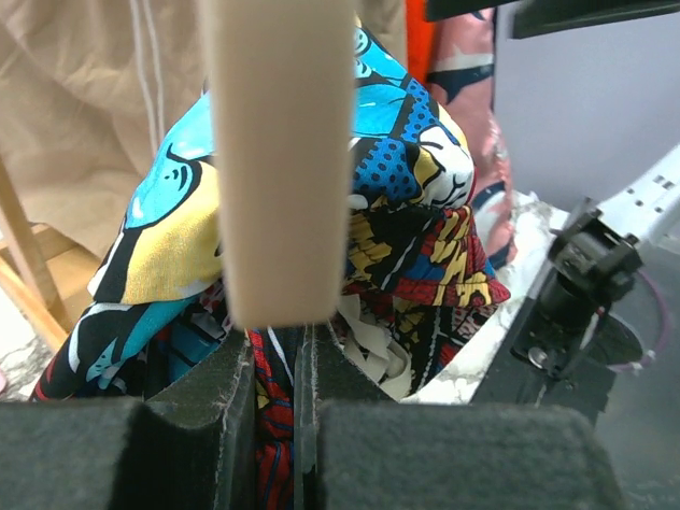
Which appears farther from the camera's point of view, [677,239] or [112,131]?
[677,239]

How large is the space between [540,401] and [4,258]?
0.641 meters

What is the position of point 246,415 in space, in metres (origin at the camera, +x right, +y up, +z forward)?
(-0.019, -0.032, 0.091)

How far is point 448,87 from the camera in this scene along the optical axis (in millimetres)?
475

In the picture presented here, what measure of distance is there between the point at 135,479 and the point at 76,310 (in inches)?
22.38

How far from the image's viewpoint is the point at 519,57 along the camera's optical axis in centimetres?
77.6

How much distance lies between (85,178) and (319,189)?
2.004 feet

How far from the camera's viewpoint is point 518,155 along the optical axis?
2.840 feet

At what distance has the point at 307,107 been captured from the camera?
0.080m

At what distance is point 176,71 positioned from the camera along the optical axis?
44.9 cm

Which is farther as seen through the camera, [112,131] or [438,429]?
[112,131]

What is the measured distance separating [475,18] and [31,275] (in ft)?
1.600

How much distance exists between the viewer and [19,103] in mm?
495

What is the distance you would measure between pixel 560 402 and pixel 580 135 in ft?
1.549

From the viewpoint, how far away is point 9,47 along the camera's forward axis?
17.82 inches

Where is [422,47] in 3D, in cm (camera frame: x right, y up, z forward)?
(7.8, 19.9, 45.3)

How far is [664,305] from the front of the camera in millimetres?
675

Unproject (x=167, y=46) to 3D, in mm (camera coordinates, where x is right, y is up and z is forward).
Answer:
(-164, 197, 429)

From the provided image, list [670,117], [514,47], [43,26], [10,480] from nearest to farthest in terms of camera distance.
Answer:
1. [10,480]
2. [43,26]
3. [670,117]
4. [514,47]

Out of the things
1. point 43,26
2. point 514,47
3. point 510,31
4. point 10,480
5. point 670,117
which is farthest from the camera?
point 514,47

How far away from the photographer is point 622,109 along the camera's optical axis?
740 mm

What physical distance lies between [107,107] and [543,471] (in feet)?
1.789

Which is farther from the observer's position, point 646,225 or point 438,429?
point 646,225
